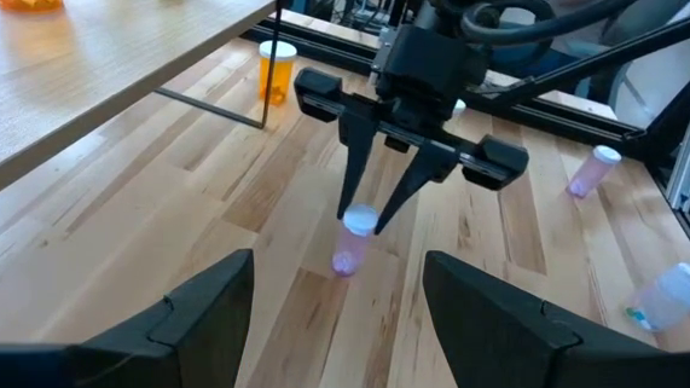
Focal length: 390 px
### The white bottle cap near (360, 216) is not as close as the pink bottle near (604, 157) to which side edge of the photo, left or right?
right

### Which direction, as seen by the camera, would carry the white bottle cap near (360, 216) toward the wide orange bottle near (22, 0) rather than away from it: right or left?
left

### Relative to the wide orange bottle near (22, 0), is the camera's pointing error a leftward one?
no

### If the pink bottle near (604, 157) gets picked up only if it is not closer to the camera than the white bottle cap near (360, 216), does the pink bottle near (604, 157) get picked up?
yes

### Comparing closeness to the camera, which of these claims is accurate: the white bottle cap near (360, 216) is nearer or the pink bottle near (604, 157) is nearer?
the white bottle cap is nearer

